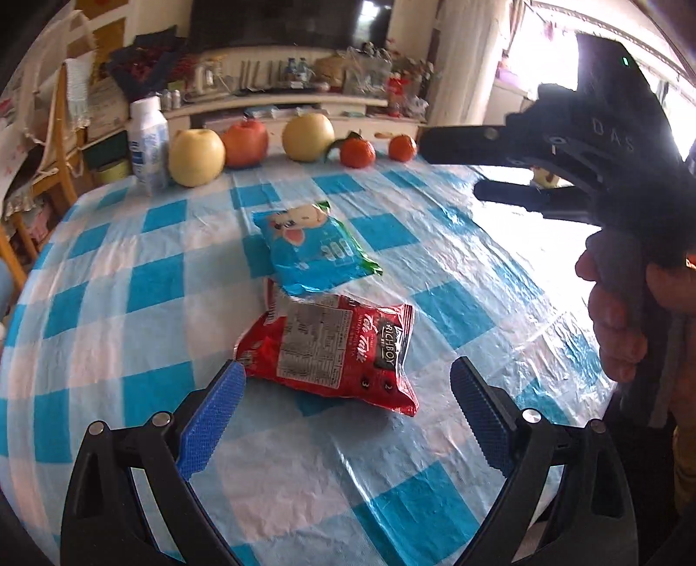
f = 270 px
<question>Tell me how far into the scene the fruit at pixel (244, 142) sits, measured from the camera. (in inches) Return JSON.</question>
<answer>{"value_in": 12.2}</answer>
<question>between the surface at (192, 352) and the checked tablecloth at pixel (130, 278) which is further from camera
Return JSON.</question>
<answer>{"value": "checked tablecloth at pixel (130, 278)"}</answer>
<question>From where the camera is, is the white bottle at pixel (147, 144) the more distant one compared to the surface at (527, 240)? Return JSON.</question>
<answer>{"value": false}</answer>
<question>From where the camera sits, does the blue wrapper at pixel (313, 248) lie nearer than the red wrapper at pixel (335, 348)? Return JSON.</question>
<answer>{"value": false}</answer>
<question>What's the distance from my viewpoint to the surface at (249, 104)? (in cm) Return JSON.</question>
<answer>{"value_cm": 103.8}</answer>
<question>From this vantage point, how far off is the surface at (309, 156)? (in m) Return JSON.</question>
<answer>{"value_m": 0.366}</answer>
